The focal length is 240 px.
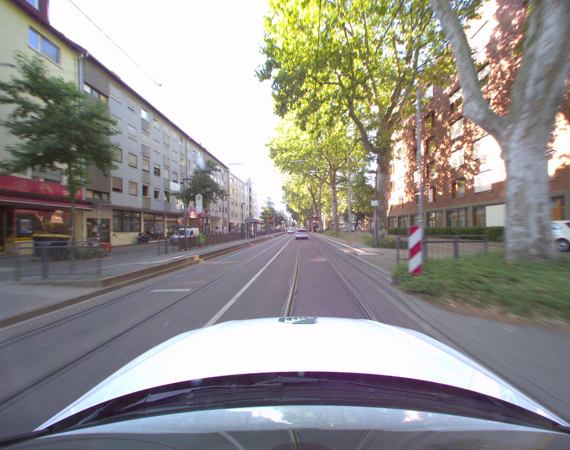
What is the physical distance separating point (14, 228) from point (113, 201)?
7557 mm

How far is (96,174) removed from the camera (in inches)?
796

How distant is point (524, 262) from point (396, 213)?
37356mm

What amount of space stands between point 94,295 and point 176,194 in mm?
23786

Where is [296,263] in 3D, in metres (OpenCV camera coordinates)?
(0.50, 1.64, 10.43)

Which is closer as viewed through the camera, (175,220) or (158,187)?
(158,187)

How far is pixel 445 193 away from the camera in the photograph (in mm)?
26115

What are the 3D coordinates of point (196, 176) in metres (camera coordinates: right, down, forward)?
(-10.59, -5.70, 29.22)

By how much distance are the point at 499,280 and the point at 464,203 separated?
78.3ft

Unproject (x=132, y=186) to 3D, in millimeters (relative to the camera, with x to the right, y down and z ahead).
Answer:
(-15133, -3773, 24486)

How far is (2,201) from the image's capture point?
1289cm

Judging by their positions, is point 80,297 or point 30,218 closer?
point 80,297

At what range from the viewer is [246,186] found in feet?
240

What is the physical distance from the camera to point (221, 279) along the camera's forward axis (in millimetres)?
7338

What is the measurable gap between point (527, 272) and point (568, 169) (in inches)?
649

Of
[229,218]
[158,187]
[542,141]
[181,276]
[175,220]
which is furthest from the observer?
[229,218]

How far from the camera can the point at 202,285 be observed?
6.69 meters

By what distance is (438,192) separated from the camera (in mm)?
27412

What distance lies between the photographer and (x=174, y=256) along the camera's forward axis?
11576 millimetres

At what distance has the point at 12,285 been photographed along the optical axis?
6000 millimetres

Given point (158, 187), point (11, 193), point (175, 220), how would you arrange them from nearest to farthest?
point (11, 193) → point (158, 187) → point (175, 220)

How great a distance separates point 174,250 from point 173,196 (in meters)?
20.3
